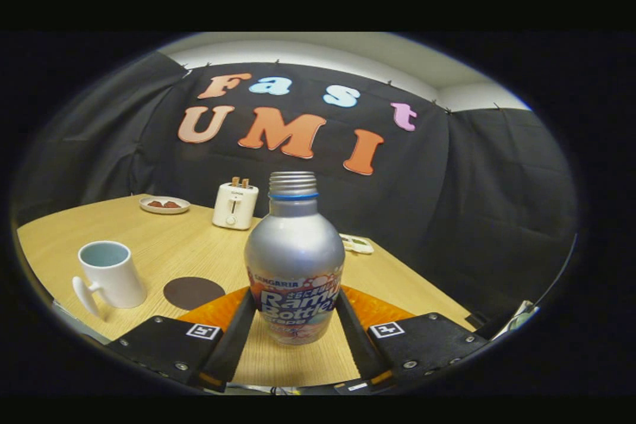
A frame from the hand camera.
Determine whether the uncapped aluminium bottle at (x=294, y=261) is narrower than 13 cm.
yep
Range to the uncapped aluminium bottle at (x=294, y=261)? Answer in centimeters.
Approximately 10.2 cm.
